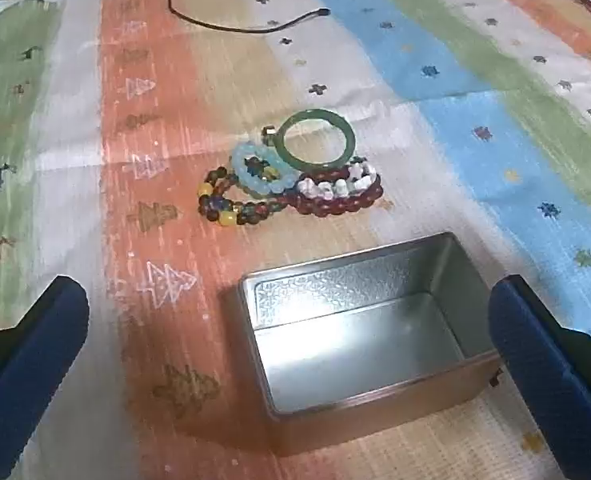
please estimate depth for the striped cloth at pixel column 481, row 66 The camera is 562 mm from the striped cloth at pixel column 481, row 66.
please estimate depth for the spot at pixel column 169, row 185 The camera is 413 mm from the spot at pixel column 169, row 185.
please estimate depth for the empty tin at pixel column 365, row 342 The camera is 325 mm from the empty tin at pixel column 365, row 342.
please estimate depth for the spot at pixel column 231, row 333 The camera is 329 mm from the spot at pixel column 231, row 333.
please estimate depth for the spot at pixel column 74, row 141 The camera is 439 mm from the spot at pixel column 74, row 141.
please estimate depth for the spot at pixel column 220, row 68 The camera is 534 mm from the spot at pixel column 220, row 68.
